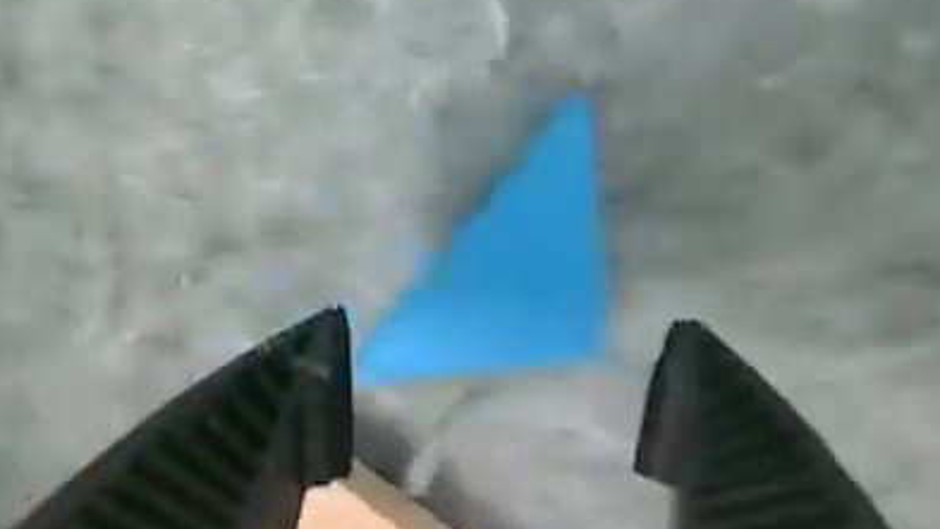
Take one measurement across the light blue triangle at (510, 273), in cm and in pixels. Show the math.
True size ≈ 2.8 cm
Opposite edges: (455, 226), (602, 351)
Size in pixels = √((602 − 455)² + (351 − 226)²) = 193 px
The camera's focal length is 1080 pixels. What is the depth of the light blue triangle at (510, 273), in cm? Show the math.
Distance = focal length × true size / size in pixels = 1080 × 2.8 / 193 = 15.7 cm
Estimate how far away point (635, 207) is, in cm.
15.4
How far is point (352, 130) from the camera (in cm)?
15.6
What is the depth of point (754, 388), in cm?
11.1
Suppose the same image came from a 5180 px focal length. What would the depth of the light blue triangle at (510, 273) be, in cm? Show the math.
Distance = focal length × true size / size in pixels = 5180 × 2.8 / 193 = 75.2 cm
